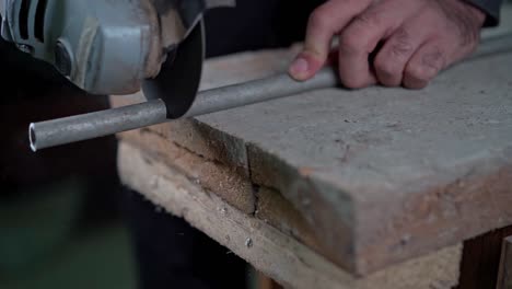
[INFO] width (the metal pipe @ <258, 92>): 1.5 centimeters
